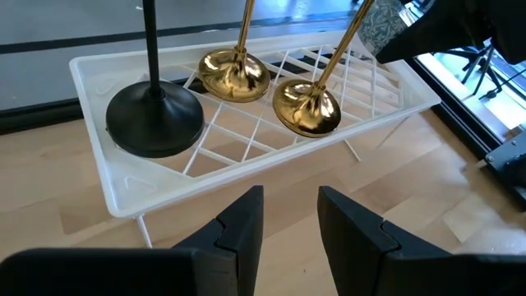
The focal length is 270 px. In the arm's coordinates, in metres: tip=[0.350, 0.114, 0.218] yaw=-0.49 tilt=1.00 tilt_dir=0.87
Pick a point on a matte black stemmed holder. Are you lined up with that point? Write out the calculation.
Matte black stemmed holder: at (154, 112)
Where the gripper would land if lowered vertically: (211, 284)
Gap right in the image: about -0.073 m
Gap up in the image: about 0.079 m
Image right, in the arm's axes = (cos(yaw), sin(yaw)) = (cos(-0.49), sin(-0.49)) = (0.882, -0.471)
Image up, in the arm's axes = (-sin(yaw), cos(yaw)) = (0.471, 0.882)
Move = gap right * image right + gap up * image up = -0.073 * (0.882, -0.471) + 0.079 * (0.471, 0.882) = (-0.027, 0.104) m
Goal = tip + move = (0.350, 0.114) + (-0.027, 0.104) = (0.323, 0.218) m
Distance to move = sqrt((-0.027)^2 + 0.104^2) = 0.107 m
Lined up (within 0.02 m)? 0.107 >= 0.02, so no
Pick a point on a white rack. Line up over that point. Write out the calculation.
White rack: at (186, 169)
Where the gripper would land if lowered vertically: (211, 284)
Gap right in the image: about -0.044 m
Gap up in the image: about 0.053 m
Image right, in the arm's axes = (cos(yaw), sin(yaw)) = (cos(-0.49), sin(-0.49)) = (0.882, -0.471)
Image up, in the arm's axes = (-sin(yaw), cos(yaw)) = (0.471, 0.882)
Move = gap right * image right + gap up * image up = -0.044 * (0.882, -0.471) + 0.053 * (0.471, 0.882) = (-0.014, 0.067) m
Goal = tip + move = (0.350, 0.114) + (-0.014, 0.067) = (0.336, 0.181) m
Distance to move = sqrt((-0.014)^2 + 0.067^2) = 0.068 m
Lined up to begin with (within 0.02 m)? 0.068 >= 0.02, so no
